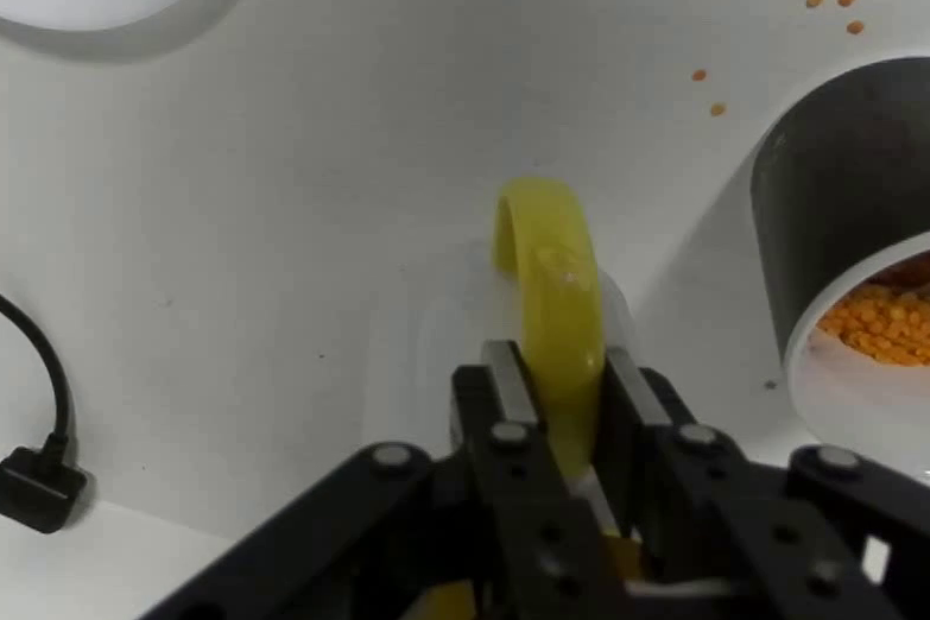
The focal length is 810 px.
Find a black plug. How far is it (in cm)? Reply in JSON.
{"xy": [35, 488], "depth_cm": 47.6}
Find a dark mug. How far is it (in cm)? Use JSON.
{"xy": [916, 162], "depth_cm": 21.4}
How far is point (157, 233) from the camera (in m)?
0.379
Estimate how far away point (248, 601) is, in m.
0.092
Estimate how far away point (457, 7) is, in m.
0.283
